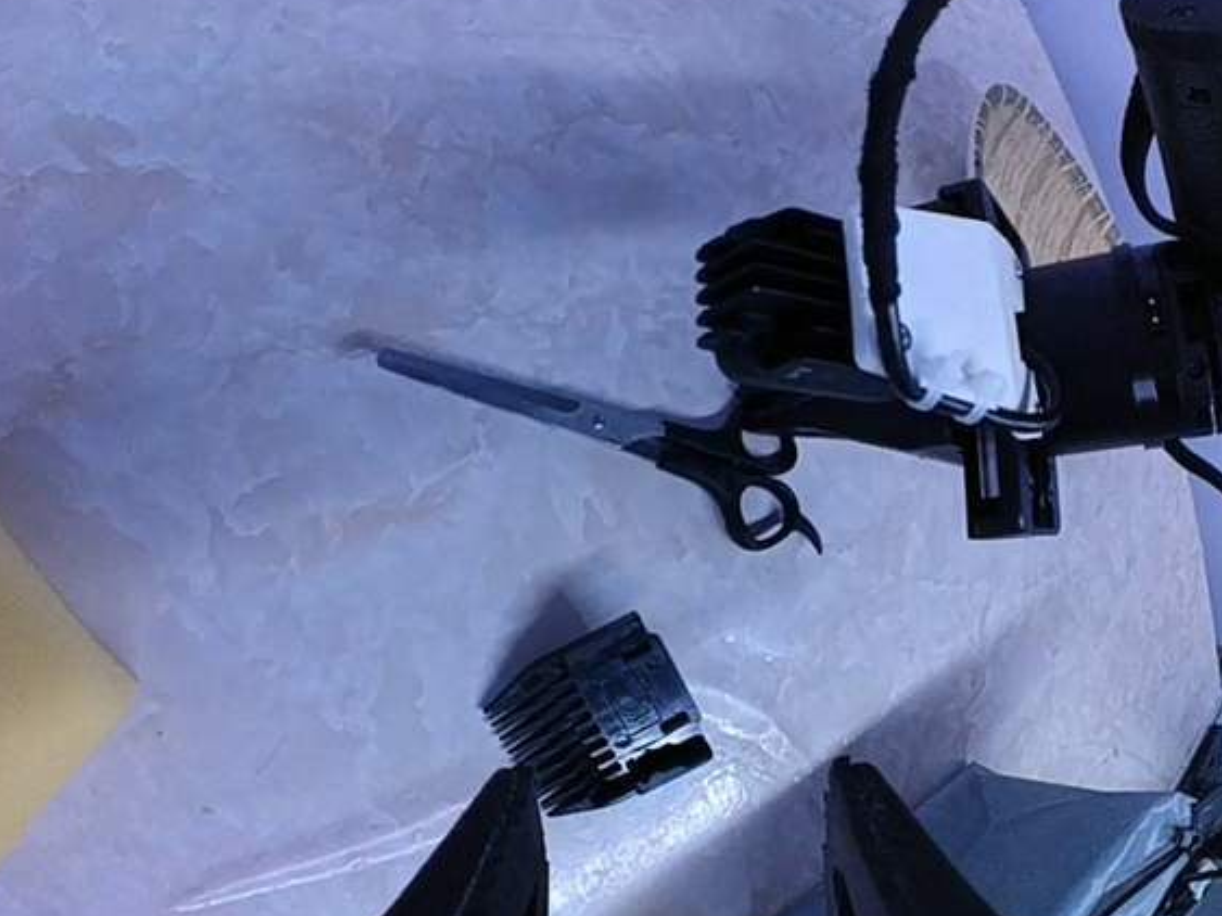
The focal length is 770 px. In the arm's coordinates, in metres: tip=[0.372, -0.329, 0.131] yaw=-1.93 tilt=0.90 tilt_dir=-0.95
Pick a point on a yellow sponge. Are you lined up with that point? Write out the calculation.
Yellow sponge: pixel (53, 691)
Going straight down, the gripper lands at: (424, 706)
Error right in the image ≈ -0.096 m
Error up in the image ≈ 0.002 m
Image right, in the arm's axes = (cos(yaw), sin(yaw)) = (cos(-1.93), sin(-1.93)) = (-0.352, -0.936)
Image up, in the arm's axes = (-sin(yaw), cos(yaw)) = (0.936, -0.352)
Move = error right × image right + error up × image up = -0.096 × (-0.352, -0.936) + 0.002 × (0.936, -0.352) = (0.036, 0.089) m
New position = tip + move = (0.372, -0.329) + (0.036, 0.089) = (0.408, -0.240) m
Distance to move = √(0.036² + 0.089²) = 0.096 m
Lined up (within 0.02 m)? 0.096 ≥ 0.02, so no
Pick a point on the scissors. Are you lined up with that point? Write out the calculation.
Scissors: pixel (704, 452)
Going straight down, the gripper lands at: (424, 706)
Error right in the image ≈ 0.093 m
Error up in the image ≈ 0.081 m
Image right, in the arm's axes = (cos(yaw), sin(yaw)) = (cos(-1.93), sin(-1.93)) = (-0.352, -0.936)
Image up, in the arm's axes = (-sin(yaw), cos(yaw)) = (0.936, -0.352)
Move = error right × image right + error up × image up = 0.093 × (-0.352, -0.936) + 0.081 × (0.936, -0.352) = (0.043, -0.116) m
New position = tip + move = (0.372, -0.329) + (0.043, -0.116) = (0.415, -0.445) m
Distance to move = √(0.043² + (-0.116)²) = 0.124 m
Lined up (within 0.02 m)? 0.124 ≥ 0.02, so no
